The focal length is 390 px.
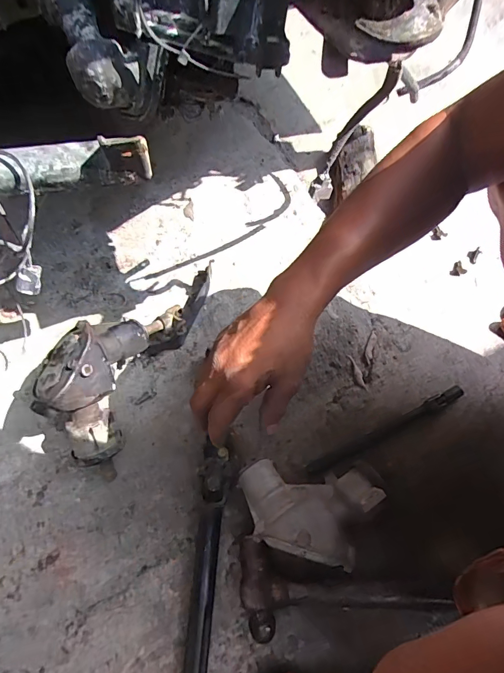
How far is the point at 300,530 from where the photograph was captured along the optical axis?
439mm

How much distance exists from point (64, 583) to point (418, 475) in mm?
483

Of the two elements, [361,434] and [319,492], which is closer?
[319,492]

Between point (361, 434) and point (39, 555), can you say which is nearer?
point (39, 555)

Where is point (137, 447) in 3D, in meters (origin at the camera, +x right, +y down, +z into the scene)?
(-0.159, 0.154, 0.549)

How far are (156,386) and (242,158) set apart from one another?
50.4 cm

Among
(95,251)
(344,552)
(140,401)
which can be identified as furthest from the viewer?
(95,251)

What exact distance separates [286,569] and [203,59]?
1.800ft

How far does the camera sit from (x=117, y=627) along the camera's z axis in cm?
49.1

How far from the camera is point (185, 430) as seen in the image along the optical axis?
0.559 metres

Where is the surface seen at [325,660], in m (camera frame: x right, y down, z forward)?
(0.089, 0.390, 0.475)

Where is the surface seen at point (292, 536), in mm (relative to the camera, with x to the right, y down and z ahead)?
(45, 224, 441)

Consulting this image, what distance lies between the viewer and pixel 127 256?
681 millimetres

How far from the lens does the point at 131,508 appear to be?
51.8 cm

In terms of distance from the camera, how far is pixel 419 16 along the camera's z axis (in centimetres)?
27.0

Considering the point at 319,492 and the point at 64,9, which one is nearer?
the point at 64,9

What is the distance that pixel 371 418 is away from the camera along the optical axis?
23.26 inches

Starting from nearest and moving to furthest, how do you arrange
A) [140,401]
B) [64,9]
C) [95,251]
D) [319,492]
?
1. [64,9]
2. [319,492]
3. [140,401]
4. [95,251]

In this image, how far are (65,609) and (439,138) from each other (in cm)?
65.2

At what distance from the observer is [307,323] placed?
1.114 feet

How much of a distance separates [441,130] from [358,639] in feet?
1.878

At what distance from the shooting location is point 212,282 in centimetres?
66.1

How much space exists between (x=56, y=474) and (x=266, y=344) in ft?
1.252
